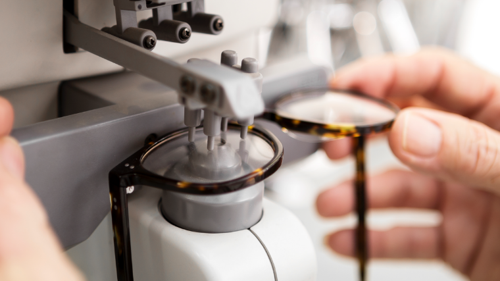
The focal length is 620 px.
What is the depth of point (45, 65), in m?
0.250
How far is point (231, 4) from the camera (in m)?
0.309
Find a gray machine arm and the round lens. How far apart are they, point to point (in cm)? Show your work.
Gray machine arm: pixel (172, 74), depth: about 19.6 cm
Round lens: pixel (209, 161), depth: about 22.8 cm
Difference across the image: about 3.0 cm
Depth difference = 22.8 - 19.6 = 3.2 cm
Total distance = sqrt(difference across the image^2 + depth difference^2) = sqrt(3.0^2 + 3.2^2) = 4.4 cm
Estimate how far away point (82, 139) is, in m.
0.224
